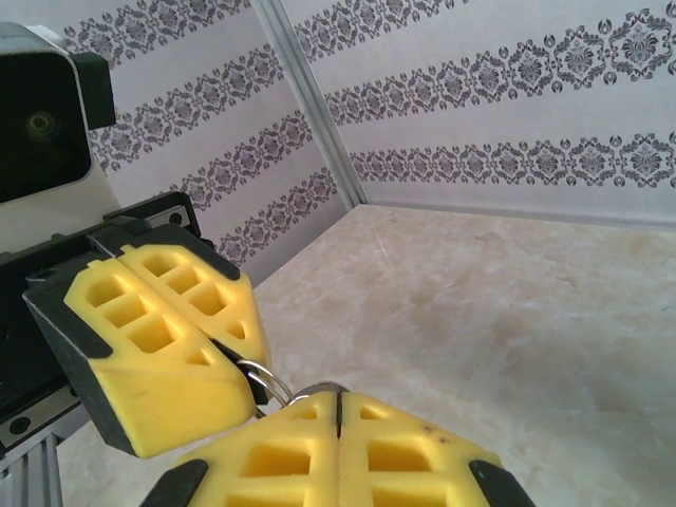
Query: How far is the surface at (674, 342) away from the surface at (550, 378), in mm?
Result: 110 mm
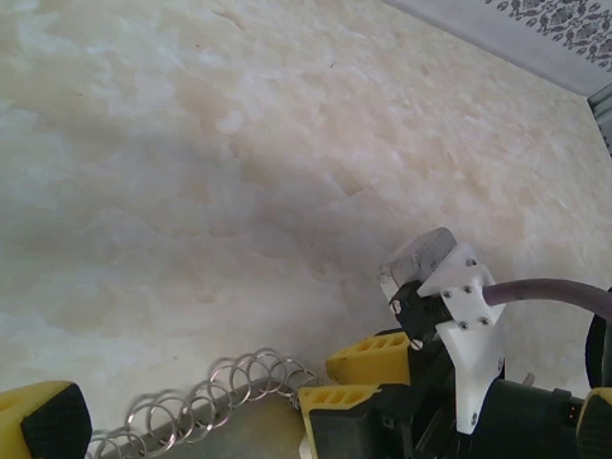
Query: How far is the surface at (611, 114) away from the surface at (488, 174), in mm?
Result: 442 mm
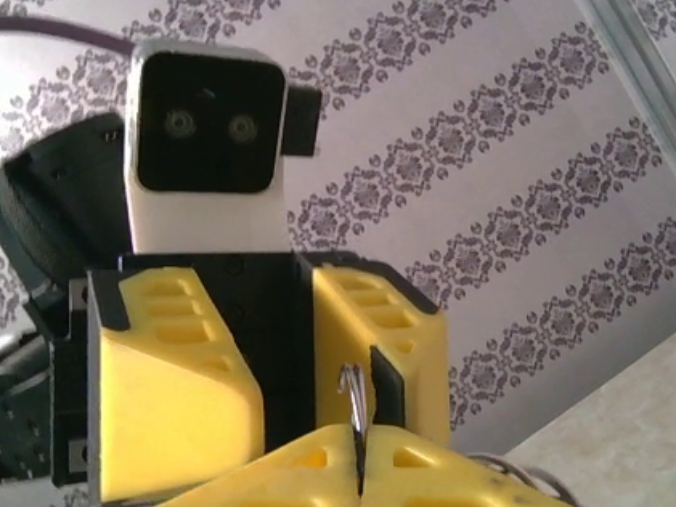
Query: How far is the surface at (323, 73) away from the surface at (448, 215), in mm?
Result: 223 mm
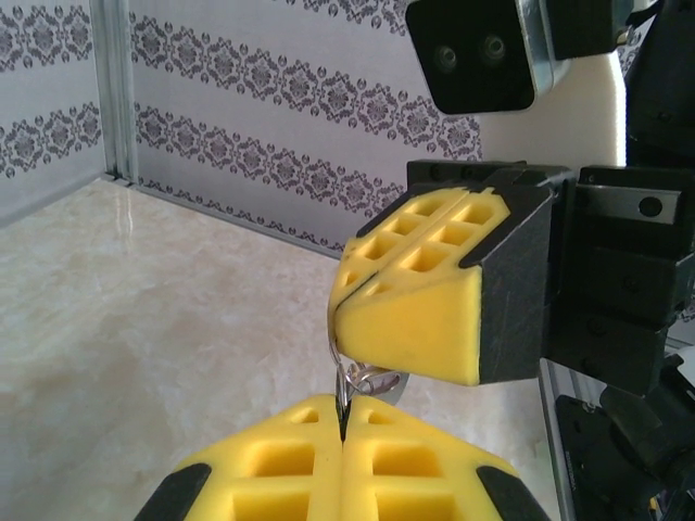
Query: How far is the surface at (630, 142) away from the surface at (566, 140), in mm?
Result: 64 mm
